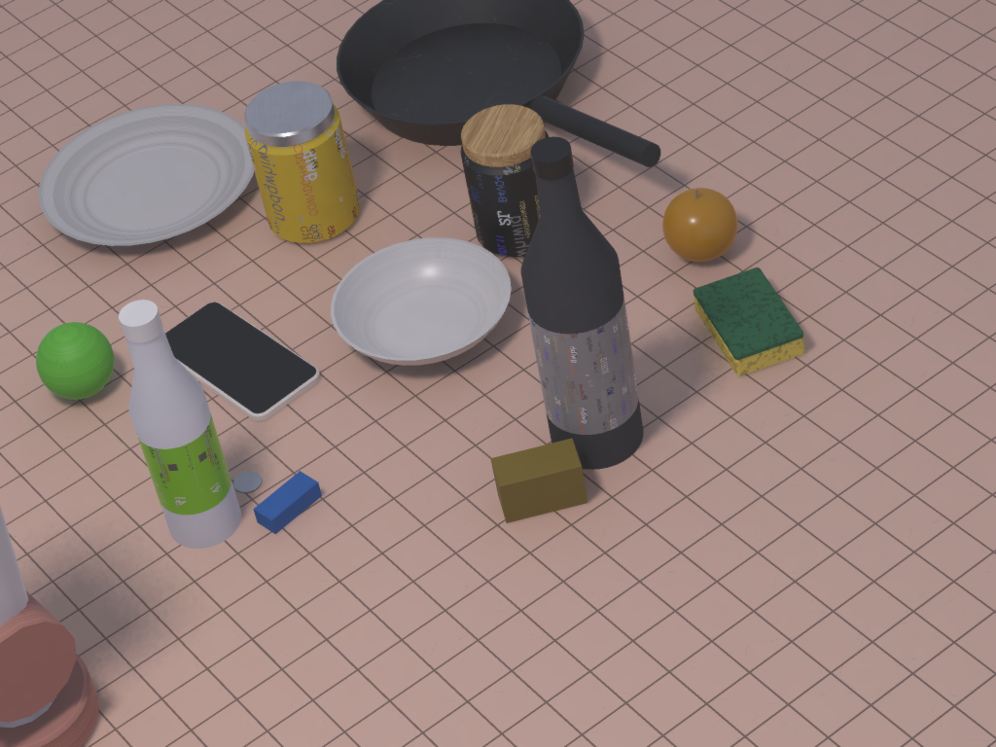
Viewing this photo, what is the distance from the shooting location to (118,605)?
6.585ft

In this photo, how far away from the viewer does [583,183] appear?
2.308 metres

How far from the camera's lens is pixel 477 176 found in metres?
2.188

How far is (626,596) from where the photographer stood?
193.8 cm

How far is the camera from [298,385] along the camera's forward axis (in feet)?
7.061

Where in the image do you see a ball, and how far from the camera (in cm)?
(75, 360), 214.5 cm

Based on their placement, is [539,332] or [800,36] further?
[800,36]

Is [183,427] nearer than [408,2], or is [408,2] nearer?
[183,427]

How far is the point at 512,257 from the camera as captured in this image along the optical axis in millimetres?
2247

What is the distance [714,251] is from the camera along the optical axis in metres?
2.177

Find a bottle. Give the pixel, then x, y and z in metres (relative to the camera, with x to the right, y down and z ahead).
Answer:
(177, 436), at (-0.248, 0.049, 1.954)

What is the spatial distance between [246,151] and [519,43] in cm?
29.7

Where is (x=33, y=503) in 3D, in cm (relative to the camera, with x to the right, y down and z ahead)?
(-38.7, 10.8, 210.6)

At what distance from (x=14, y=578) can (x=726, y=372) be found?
628 millimetres

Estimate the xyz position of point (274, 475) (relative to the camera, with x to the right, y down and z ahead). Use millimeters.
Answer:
(-185, 84, 2089)

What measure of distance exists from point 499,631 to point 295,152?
0.521 metres

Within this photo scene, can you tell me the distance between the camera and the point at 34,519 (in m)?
2.091

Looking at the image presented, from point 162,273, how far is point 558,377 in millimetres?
486
